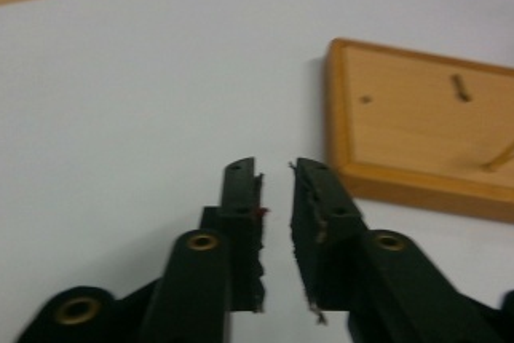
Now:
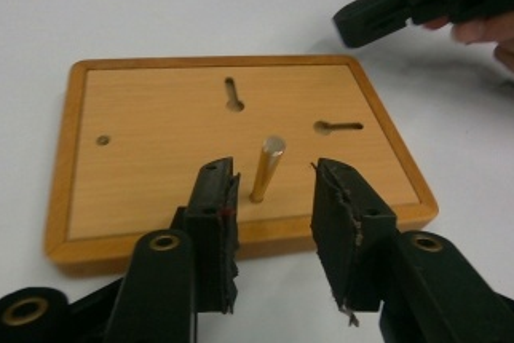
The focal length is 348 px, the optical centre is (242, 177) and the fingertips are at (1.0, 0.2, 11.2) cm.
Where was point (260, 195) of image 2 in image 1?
[496, 167]
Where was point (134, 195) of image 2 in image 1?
[396, 143]
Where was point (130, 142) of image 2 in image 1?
[386, 105]
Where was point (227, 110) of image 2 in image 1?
[456, 99]
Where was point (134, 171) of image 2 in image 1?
[394, 126]
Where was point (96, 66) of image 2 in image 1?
[351, 44]
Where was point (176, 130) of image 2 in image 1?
[419, 105]
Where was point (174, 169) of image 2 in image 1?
[423, 133]
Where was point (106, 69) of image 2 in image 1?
[358, 48]
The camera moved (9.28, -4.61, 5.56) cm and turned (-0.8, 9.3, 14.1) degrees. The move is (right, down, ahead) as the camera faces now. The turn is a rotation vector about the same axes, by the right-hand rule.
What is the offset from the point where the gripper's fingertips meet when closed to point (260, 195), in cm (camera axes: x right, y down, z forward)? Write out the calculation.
Same point in image 1: (496, 167)
Lens distortion: small
With the camera's turn undone = (496, 167) rotated by (0.8, -9.3, -14.1) degrees = (409, 114)
Disparity in x = 409 - 260 = 149 px
Pixels from centre = 409 - 242 = 167 px
Depth = (focal length * move right - pixels from centre * move ahead) / disparity = (348 * 9.28 - 167 * 5.56) / 149 = (3229.44 - 928.52) / 149 = 2300.92 / 149 = 15.4 cm
Right of the camera = (x - centre x) * depth / focal length = (260 - 242) * 15.4 / 348 = 0.8 cm
Down from the camera = (y - centre y) * depth / focal length = (195 - 177) * 15.4 / 348 = 0.8 cm
Offset = (right, down, depth) - fingertips = (0.8, 0.8, 15.4) - (1.0, 0.2, 11.2) = (-0.2, 0.6, 4.2) cm
Between the fingers? no
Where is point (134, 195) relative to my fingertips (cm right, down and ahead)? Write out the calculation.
Same point in image 1: (396, 143)
Lens distortion: small
With the camera's turn undone = (396, 143) rotated by (0.8, -9.3, -14.1) degrees = (321, 112)
Disparity in x = 321 - 134 = 187 px
Pixels from centre = 321 - 242 = 79 px
Depth = (focal length * move right - pixels from centre * move ahead) / disparity = (348 * 9.28 - 79 * 5.56) / 187 = (3229.44 - 439.24) / 187 = 2790.2 / 187 = 14.9 cm
Right of the camera = (x - centre x) * depth / focal length = (134 - 242) * 14.9 / 348 = -4.6 cm
Down from the camera = (y - centre y) * depth / focal length = (195 - 177) * 14.9 / 348 = 0.8 cm
Offset = (right, down, depth) - fingertips = (-4.6, 0.8, 14.9) - (1.0, 0.2, 11.2) = (-5.6, 0.6, 3.7) cm
Between the fingers? no
